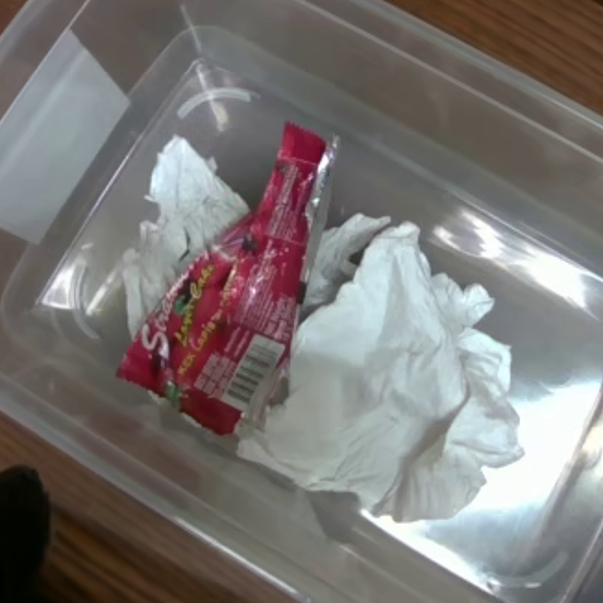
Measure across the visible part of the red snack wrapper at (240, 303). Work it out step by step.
Physical size ≈ 13.2 cm
Edge pixels: (179, 407), (332, 147)
Size in pixels = √((332 - 179)² + (407 - 147)²) = 302 px
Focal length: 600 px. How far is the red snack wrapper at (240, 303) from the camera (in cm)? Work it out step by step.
Distance from the camera = focal length × physical size / size in pixels = 600 × 13.2 / 302 = 26.2 cm
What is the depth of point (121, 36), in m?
0.257
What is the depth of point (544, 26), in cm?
32.2
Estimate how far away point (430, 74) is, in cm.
23.6
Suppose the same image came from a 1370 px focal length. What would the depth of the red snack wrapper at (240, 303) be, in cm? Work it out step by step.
Distance from the camera = focal length × physical size / size in pixels = 1370 × 13.2 / 302 = 59.9 cm
